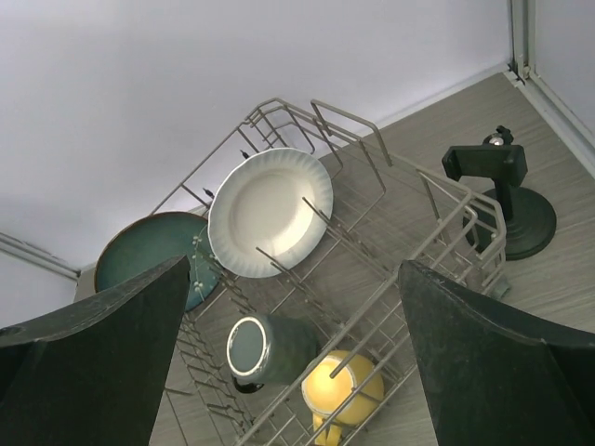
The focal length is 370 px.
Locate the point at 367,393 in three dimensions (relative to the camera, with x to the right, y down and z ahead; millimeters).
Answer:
(72, 178, 377)

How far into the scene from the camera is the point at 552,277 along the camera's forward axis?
44.5cm

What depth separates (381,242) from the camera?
577 millimetres

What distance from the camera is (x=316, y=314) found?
564 mm

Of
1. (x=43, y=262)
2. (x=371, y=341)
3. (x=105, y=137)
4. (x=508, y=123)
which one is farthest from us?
(x=43, y=262)

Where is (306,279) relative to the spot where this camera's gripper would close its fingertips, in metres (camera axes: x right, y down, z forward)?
(0.015, 0.076, 0.455)

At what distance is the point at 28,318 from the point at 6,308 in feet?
0.183

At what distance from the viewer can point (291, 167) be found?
1.712ft

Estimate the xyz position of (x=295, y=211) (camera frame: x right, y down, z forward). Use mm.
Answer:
(-6, -17, 566)

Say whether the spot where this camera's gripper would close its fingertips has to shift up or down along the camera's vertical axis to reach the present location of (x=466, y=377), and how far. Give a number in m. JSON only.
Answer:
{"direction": "down", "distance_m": 0.021}

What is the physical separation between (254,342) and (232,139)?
0.433m

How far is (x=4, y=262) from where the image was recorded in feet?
2.908

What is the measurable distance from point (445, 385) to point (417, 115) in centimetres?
64.7

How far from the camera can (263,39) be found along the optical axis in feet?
1.920

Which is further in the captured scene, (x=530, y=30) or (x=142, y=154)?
(x=142, y=154)

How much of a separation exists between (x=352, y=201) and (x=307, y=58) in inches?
10.14

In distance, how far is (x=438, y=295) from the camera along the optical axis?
107 mm

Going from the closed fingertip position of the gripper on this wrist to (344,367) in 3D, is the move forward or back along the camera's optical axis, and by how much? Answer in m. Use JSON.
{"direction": "forward", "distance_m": 0.213}

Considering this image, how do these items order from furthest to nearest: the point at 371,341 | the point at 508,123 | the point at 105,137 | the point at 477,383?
1. the point at 105,137
2. the point at 508,123
3. the point at 371,341
4. the point at 477,383

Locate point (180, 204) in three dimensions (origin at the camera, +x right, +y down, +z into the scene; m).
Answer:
(-0.282, -0.042, 0.869)

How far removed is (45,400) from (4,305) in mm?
1037

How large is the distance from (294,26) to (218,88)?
171 mm

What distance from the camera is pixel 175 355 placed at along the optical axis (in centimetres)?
67.4

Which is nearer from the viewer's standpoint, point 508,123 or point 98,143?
point 508,123

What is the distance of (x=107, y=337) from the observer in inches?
3.41

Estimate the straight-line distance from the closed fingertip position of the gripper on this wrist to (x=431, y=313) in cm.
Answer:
5.8

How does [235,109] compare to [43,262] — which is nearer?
[235,109]
